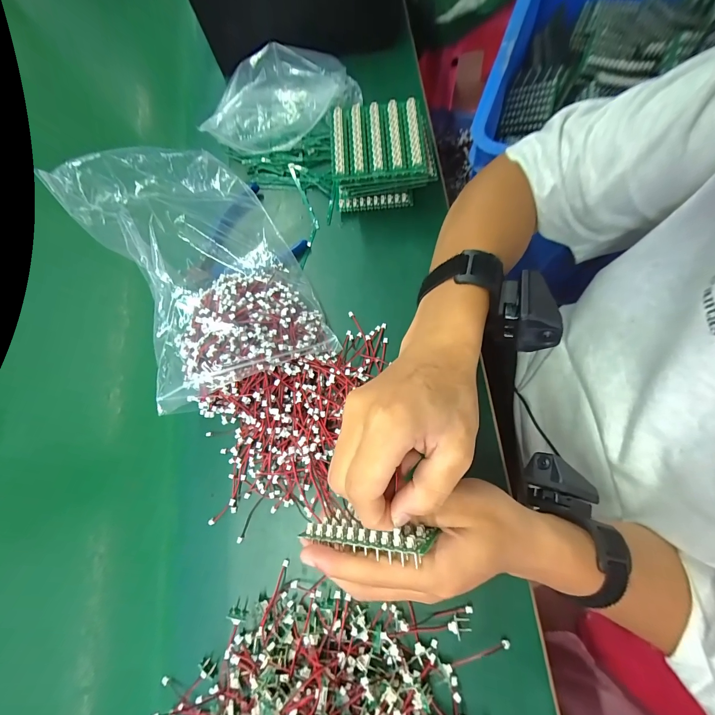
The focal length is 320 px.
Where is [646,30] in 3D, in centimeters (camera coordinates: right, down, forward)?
(54.9, -62.0, 60.7)

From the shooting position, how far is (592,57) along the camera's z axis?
636 mm

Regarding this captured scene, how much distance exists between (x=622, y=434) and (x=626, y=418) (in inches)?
0.61

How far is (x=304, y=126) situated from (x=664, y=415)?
45.5 centimetres

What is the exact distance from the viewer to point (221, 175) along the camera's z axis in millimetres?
324

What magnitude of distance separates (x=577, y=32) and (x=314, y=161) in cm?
66.5

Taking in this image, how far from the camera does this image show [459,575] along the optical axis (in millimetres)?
174

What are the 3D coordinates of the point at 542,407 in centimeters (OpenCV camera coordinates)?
(22.6, 6.2, 39.1)

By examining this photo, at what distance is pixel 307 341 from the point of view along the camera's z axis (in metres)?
0.30

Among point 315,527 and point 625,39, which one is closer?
point 315,527

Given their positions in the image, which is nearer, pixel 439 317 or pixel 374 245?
pixel 439 317

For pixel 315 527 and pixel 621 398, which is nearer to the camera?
pixel 315 527

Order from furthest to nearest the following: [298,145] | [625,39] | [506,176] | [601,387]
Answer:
[625,39] > [298,145] > [601,387] > [506,176]

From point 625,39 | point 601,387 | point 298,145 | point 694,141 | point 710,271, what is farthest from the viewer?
point 625,39

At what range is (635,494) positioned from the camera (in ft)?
1.00

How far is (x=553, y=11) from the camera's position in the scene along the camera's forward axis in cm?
61.7

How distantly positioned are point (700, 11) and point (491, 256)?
76.5 centimetres

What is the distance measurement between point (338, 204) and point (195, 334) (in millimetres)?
205

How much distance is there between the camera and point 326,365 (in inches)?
11.84

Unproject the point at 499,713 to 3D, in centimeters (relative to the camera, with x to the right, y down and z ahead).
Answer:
(10.5, 26.4, 23.8)

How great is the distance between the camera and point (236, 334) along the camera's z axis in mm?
281

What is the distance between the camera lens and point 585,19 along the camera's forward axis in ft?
2.02

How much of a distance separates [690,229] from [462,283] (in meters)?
0.16
